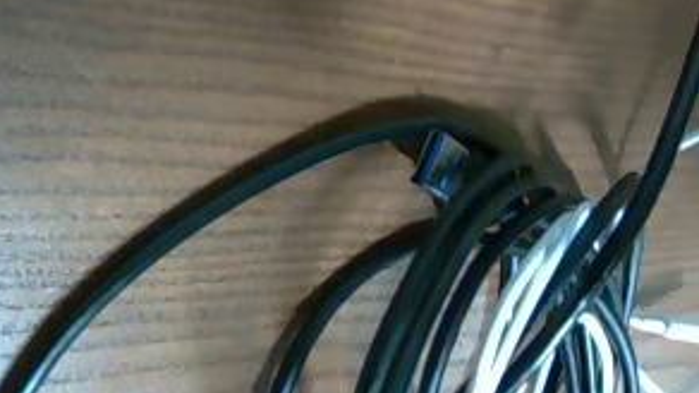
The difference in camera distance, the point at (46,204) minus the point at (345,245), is -50 millimetres.
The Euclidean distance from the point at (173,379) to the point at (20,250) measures 46 millimetres.
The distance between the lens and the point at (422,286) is 178 millimetres.
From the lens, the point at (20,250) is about 123 millimetres away.
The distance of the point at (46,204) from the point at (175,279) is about 32 millimetres.
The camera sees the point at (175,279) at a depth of 147 millimetres.
